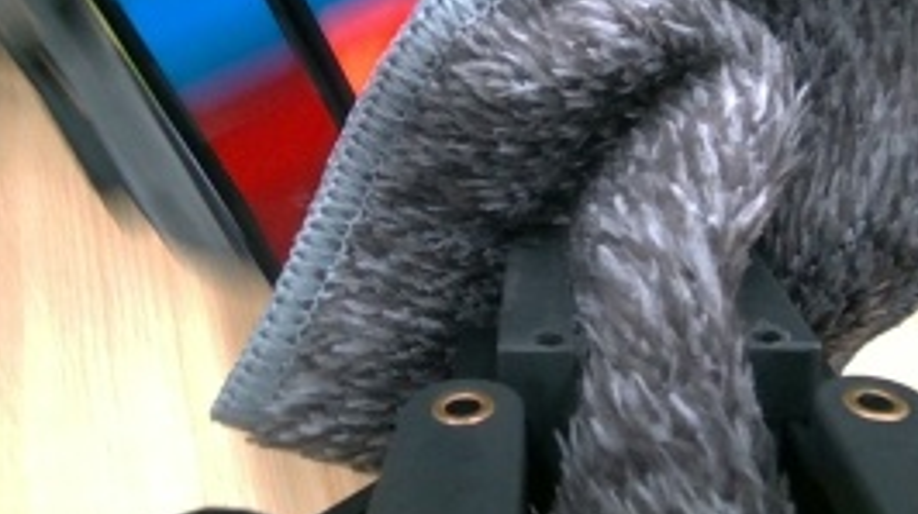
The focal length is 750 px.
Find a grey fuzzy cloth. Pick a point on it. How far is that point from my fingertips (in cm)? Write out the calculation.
Where the fingertips would meet: pixel (620, 274), depth ≈ 11.2 cm
Grey fuzzy cloth: pixel (726, 60), depth ≈ 8.2 cm
Ahead = object depth − fingertip depth = 8.2 − 11.2 = -3.0 cm
Right of the fingertips ≈ 0.9 cm
Down from the fingertips ≈ -2.5 cm
Total distance = √(ahead² + right² + down²) = √((-3.0)² + 0.9² + (-2.5)²) = 4.0 cm
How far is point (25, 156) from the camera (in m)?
0.23
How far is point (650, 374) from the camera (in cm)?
7.2
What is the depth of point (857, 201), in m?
0.09
